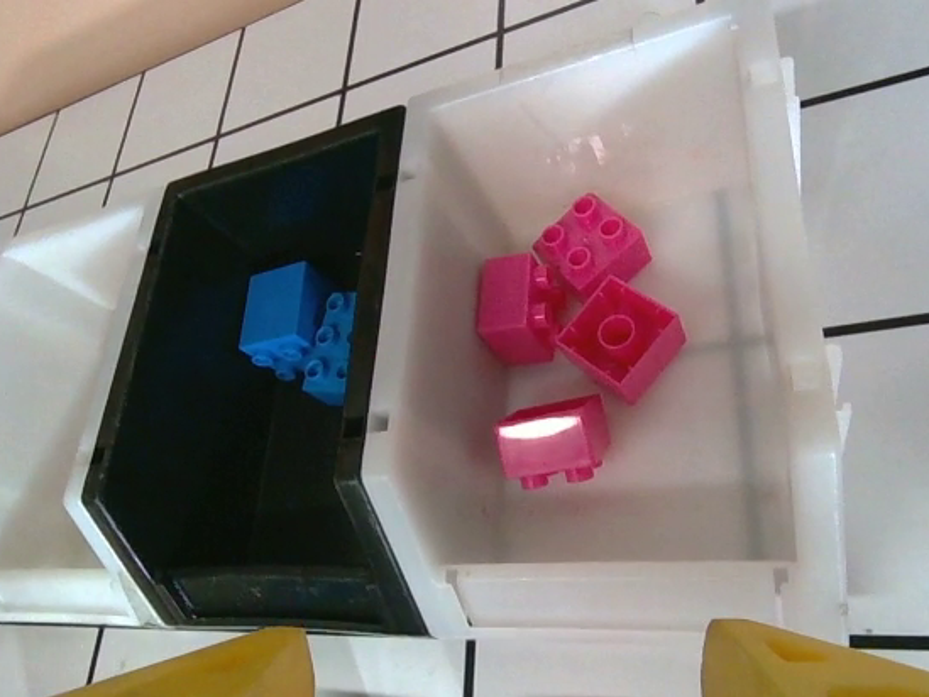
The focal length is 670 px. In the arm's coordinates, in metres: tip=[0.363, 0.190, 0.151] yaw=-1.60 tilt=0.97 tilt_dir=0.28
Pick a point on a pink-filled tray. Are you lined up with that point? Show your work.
Pink-filled tray: pixel (625, 592)
Going straight down, the gripper lands at: (686, 695)
Offset right in the picture ≈ -0.006 m
Offset up in the picture ≈ 0.026 m
Picture right, in the arm's axes = (cos(yaw), sin(yaw)) = (cos(-1.60), sin(-1.60)) = (-0.029, -1.000)
Picture up, in the arm's axes = (-sin(yaw), cos(yaw)) = (1.000, -0.029)
Move = offset right * picture right + offset up * picture up = -0.006 * (-0.029, -1.000) + 0.026 * (1.000, -0.029) = (0.026, 0.005) m
Target = tip + move = (0.363, 0.190) + (0.026, 0.005) = (0.389, 0.195) m
Length of the move = sqrt(0.026^2 + 0.005^2) = 0.026 m
Lined up (within 0.02 m)? 0.026 >= 0.02, so no
